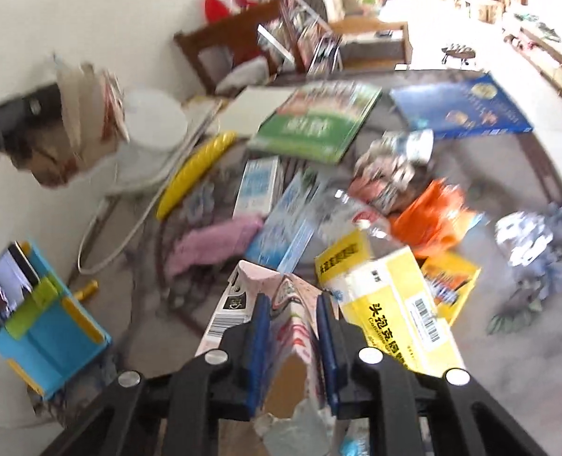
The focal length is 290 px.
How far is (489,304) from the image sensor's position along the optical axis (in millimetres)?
240

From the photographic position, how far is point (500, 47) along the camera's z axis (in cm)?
210.1

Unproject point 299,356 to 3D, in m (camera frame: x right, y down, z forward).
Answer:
(0.006, 0.040, 0.082)

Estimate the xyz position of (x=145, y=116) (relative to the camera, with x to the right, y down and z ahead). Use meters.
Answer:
(-0.283, -0.231, 0.523)

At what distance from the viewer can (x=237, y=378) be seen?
0.240ft

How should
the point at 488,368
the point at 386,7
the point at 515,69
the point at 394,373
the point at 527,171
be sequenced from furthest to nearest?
the point at 386,7, the point at 515,69, the point at 527,171, the point at 488,368, the point at 394,373

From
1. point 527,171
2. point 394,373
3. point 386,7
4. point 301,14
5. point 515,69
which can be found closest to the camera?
point 394,373

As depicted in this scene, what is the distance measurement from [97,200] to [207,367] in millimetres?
642

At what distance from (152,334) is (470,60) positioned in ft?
8.991

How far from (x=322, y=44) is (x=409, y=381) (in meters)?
1.811

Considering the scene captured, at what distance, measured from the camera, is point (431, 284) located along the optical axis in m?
0.241

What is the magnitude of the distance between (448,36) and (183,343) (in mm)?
3827

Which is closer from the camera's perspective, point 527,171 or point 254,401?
point 254,401

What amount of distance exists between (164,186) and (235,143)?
6.47 inches

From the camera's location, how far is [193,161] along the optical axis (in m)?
0.502

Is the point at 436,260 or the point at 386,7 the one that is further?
the point at 386,7

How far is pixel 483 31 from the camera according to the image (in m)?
2.451

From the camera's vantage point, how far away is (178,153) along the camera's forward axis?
0.560m

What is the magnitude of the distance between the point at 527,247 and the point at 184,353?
0.403 meters

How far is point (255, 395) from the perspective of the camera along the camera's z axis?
6.9cm

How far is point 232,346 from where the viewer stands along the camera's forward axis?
0.086m

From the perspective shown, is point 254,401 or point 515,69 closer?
point 254,401

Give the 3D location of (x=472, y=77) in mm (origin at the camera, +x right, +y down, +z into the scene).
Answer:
(440, -352, 494)
